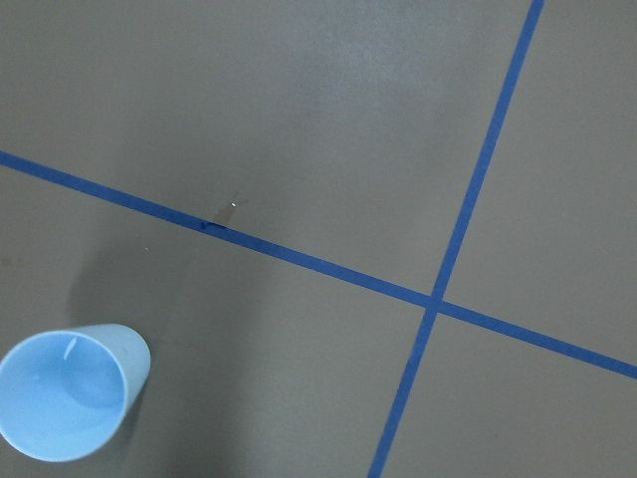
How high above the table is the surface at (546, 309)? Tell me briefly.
It's 0 millimetres up.
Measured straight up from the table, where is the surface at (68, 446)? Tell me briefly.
Its height is 83 millimetres.
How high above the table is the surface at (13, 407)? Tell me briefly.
It's 84 millimetres up.
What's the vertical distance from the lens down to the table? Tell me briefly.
The camera is at 359 millimetres.
